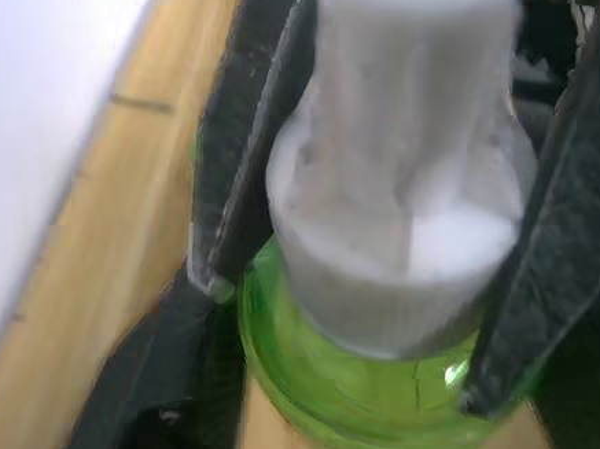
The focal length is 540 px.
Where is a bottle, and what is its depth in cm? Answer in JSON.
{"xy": [364, 265], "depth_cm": 5.6}
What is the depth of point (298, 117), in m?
0.062
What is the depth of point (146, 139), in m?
0.372
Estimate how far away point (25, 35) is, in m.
0.293
